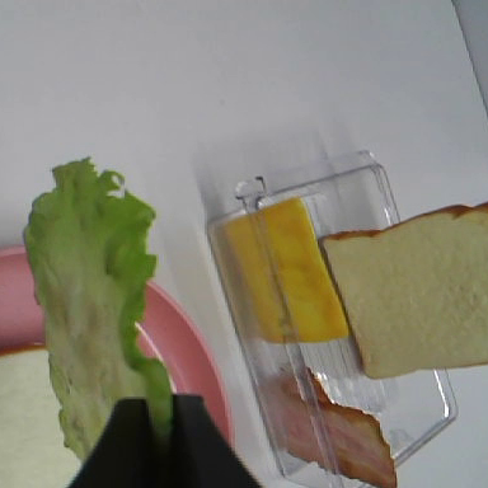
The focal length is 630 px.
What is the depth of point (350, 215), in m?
0.489
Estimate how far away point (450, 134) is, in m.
0.596
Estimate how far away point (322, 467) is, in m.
0.368
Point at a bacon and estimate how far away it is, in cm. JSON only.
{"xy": [361, 447], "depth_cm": 33.5}
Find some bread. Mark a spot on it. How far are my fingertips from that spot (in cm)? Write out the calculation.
Where the fingertips would meet: pixel (153, 441), depth ≈ 12.1 cm
Bread: pixel (456, 286), depth ≈ 39.7 cm
Forward = object depth − fingertip depth = 39.7 − 12.1 = 27.6 cm
Right of the fingertips ≈ 19.0 cm
Down from the fingertips ≈ -2.6 cm
Total distance = √(forward² + right² + down²) = √(27.6² + 19.0² + (-2.6)²) = 33.6 cm
